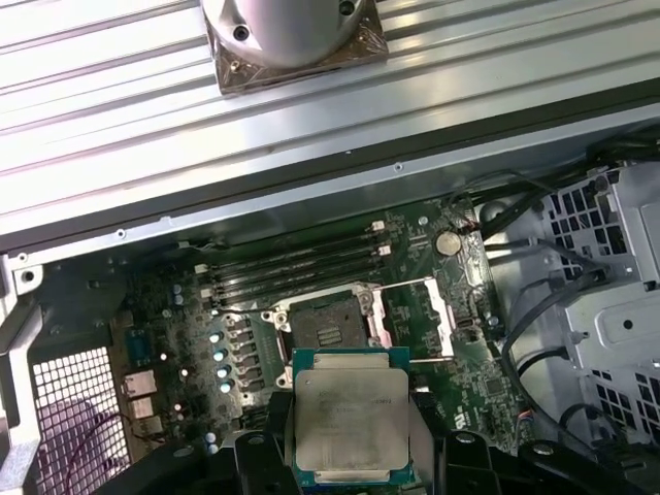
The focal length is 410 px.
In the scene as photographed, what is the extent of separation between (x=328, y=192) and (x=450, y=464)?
0.427 ft

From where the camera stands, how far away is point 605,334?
25.4 centimetres

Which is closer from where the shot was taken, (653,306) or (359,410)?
(359,410)

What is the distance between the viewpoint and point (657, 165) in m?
0.26

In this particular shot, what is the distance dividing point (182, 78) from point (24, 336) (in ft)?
0.89

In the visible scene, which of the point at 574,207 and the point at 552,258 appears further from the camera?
the point at 552,258

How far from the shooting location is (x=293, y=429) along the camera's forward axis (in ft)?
0.49

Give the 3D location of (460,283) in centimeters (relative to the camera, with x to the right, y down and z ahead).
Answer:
(11.0, 2.6, 34.0)

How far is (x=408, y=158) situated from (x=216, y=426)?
0.27m

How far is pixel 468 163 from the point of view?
0.667 feet

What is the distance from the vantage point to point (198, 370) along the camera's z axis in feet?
1.11

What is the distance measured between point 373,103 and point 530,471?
1.093 feet

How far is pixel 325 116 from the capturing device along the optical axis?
376 mm

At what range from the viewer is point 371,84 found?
0.38 metres

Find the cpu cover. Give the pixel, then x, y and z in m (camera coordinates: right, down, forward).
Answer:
[428,318], at (0.083, 0.054, 0.338)

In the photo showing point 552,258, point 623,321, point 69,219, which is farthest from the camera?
point 552,258

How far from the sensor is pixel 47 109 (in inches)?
14.80

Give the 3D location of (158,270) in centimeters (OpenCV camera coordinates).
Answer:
(-14.2, 1.6, 34.3)
